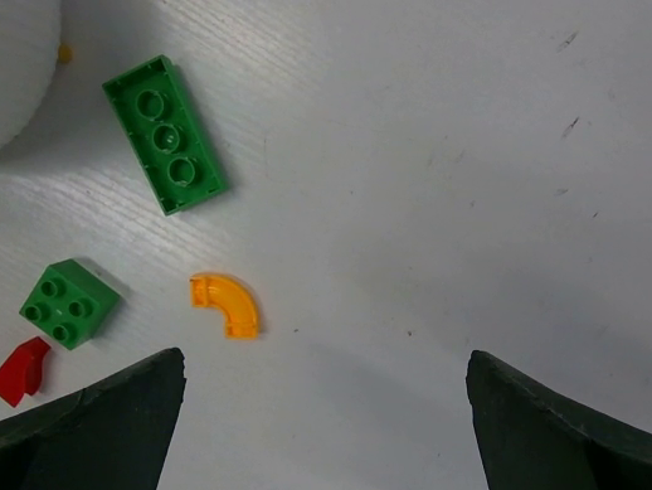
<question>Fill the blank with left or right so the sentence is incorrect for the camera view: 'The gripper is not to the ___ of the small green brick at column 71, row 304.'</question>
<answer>right</answer>
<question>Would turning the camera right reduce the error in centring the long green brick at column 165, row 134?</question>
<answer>no</answer>
